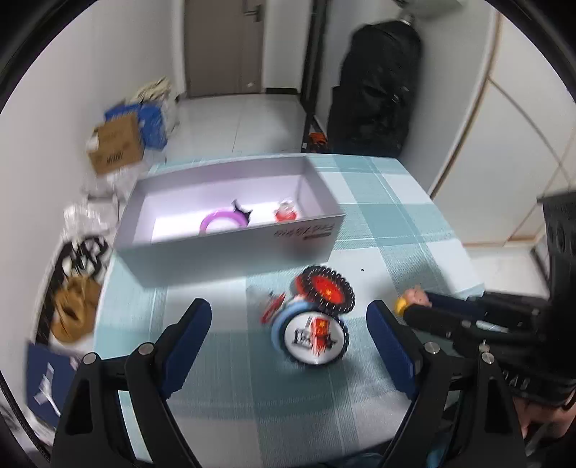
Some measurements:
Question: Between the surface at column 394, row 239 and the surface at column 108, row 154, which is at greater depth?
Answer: The surface at column 108, row 154

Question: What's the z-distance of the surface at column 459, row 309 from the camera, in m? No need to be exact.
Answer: Approximately 0.12 m

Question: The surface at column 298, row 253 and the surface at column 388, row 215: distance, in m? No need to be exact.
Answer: Approximately 0.15 m

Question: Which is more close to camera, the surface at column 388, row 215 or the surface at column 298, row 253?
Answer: The surface at column 298, row 253

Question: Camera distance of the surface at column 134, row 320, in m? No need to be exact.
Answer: Approximately 0.15 m

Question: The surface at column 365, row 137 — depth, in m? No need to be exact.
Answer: Approximately 0.48 m

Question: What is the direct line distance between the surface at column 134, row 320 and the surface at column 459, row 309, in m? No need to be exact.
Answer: Approximately 0.26 m

